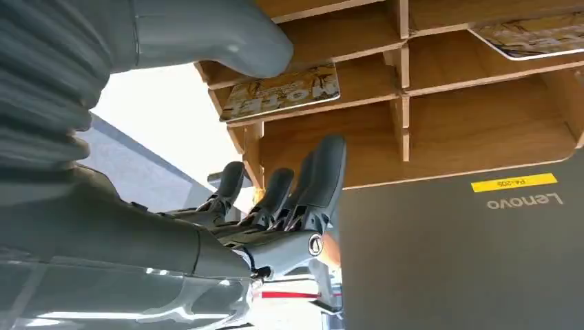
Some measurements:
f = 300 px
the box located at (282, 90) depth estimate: 14.0 cm
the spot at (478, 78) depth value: 15.1 cm
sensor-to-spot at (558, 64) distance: 14.6 cm
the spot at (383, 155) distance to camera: 20.4 cm
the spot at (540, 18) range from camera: 13.1 cm
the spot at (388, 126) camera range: 21.2 cm
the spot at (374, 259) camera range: 29.5 cm
